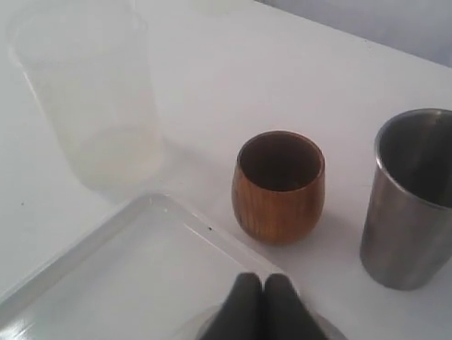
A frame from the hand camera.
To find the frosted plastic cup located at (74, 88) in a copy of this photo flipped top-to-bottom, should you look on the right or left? left
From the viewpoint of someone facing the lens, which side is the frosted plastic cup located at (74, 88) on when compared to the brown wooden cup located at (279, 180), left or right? right
